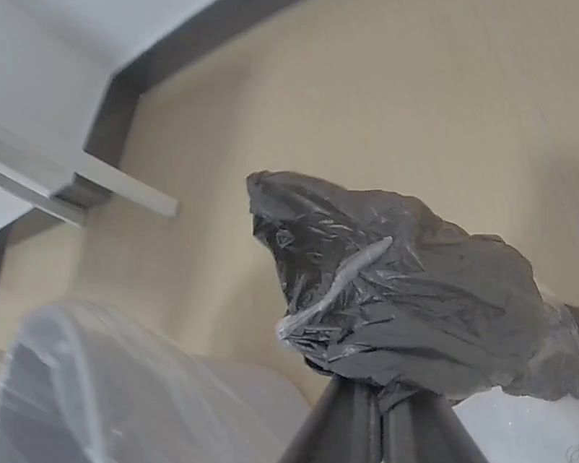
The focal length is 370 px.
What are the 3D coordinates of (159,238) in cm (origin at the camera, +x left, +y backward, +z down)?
(22.1, -63.9, 1.5)

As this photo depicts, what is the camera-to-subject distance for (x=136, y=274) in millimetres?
648

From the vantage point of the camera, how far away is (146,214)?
691mm

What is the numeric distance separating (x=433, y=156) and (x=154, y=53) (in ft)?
2.227

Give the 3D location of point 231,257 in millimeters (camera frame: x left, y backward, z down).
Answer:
(79, -520, 36)

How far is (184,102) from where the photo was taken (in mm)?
754

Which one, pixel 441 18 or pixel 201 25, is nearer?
pixel 441 18

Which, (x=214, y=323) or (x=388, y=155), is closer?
(x=388, y=155)

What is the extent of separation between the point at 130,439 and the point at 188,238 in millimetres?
420

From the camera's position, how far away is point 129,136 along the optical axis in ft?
2.824

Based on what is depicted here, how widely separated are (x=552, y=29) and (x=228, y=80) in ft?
1.825

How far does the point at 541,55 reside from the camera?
322 millimetres

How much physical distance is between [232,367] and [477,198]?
0.288 metres

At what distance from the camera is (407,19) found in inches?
18.03

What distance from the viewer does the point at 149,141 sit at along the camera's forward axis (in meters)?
0.790

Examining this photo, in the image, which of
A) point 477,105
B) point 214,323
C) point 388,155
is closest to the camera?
point 477,105

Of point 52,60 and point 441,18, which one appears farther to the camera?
point 52,60

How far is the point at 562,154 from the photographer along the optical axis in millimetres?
287

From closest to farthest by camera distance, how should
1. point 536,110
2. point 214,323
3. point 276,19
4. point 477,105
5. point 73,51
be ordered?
point 536,110 < point 477,105 < point 214,323 < point 276,19 < point 73,51

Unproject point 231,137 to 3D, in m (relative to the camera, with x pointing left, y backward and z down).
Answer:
(0.098, -0.608, -0.151)

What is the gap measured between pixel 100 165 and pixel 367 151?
1.244ft

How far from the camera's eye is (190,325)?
0.529 m

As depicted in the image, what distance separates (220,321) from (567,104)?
0.484 m
